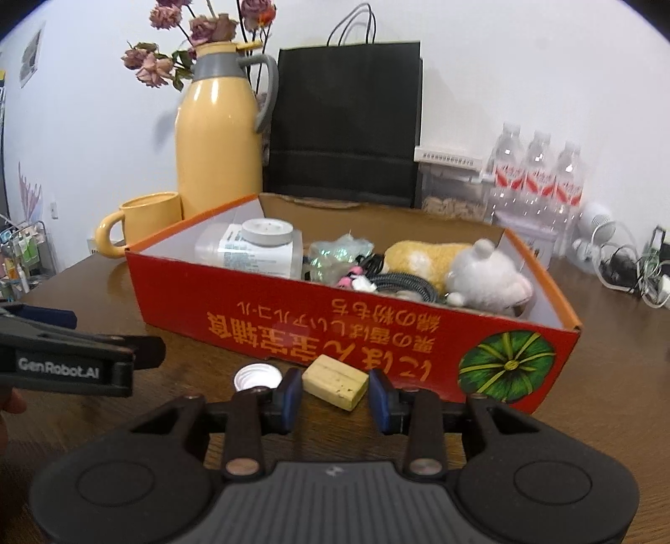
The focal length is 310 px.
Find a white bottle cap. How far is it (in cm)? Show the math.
Pixel: (261, 231)
Endpoints: (241, 229), (292, 234)
Apparent span = sqrt((292 - 241)**2 + (234 - 229)**2) = 51 px
Actual span ~ 3.9 cm
Depth = focal length * actual span / apparent span = 310 * 3.9 / 51 = 23.7 cm
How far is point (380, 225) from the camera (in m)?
0.369
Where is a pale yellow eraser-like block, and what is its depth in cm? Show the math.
Pixel: (331, 380)
Endpoints: (325, 400), (343, 362)
Apparent span = sqrt((343 - 325)**2 + (400 - 362)**2) = 42 px
Actual span ~ 2.1 cm
Depth = focal length * actual span / apparent span = 310 * 2.1 / 42 = 15.5 cm
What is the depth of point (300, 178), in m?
0.507
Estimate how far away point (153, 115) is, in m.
0.644
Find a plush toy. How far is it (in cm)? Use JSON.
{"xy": [482, 278], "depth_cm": 19.3}
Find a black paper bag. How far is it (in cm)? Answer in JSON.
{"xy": [345, 134], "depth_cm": 45.2}
